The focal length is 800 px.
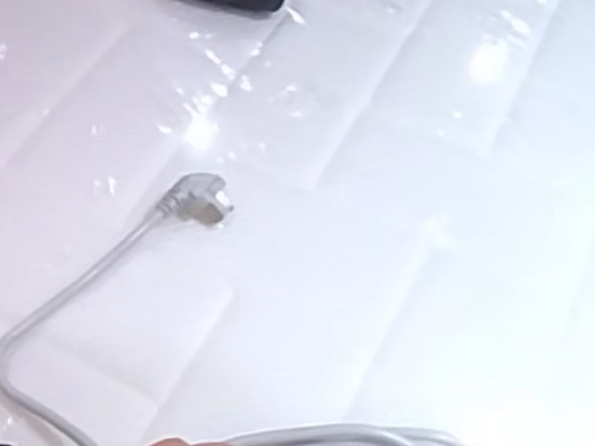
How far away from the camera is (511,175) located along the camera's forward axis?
2.298ft

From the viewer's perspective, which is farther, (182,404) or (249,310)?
(249,310)

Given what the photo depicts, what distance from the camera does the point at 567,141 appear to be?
738 millimetres

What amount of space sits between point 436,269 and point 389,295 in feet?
0.148

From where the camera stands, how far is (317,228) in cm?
63.6

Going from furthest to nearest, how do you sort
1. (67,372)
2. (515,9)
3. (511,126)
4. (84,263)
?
(515,9) > (511,126) > (84,263) > (67,372)

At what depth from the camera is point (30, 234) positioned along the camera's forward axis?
1.863 ft

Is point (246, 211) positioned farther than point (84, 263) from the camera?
Yes

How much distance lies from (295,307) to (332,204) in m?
0.103

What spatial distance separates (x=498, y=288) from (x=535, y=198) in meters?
0.096

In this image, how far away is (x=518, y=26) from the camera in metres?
0.821

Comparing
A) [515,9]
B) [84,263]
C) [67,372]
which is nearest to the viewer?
[67,372]

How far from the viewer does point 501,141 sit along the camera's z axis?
2.372 ft

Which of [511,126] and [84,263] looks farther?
[511,126]

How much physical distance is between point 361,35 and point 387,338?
304 millimetres

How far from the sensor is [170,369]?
534 millimetres

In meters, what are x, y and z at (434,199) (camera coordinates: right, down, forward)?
(0.104, -0.018, 0.673)

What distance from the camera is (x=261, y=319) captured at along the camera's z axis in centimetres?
57.7

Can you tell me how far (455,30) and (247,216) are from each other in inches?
11.97

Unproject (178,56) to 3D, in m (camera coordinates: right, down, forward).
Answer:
(-0.108, -0.147, 0.708)

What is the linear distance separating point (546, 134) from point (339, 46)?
19.1 centimetres

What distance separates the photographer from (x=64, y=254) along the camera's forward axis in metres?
0.562

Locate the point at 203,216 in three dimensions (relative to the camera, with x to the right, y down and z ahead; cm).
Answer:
(-7.2, -0.4, 60.0)
